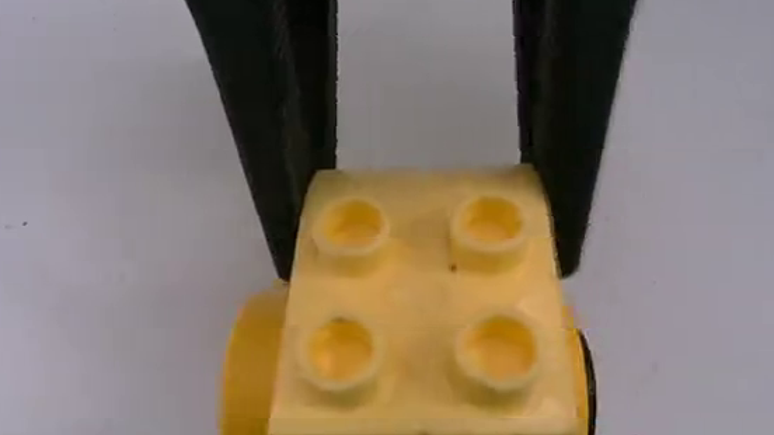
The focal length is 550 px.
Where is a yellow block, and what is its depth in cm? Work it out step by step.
Pixel: (425, 361)
Edge pixels: (286, 316), (566, 330)
Apparent size = √((566 − 286)² + (330 − 316)²) = 280 px
Actual size ≈ 3.3 cm
Depth = focal length × actual size / apparent size = 550 × 3.3 / 280 = 6.5 cm
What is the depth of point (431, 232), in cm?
7.1
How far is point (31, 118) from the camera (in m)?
0.161
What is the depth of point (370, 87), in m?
0.172
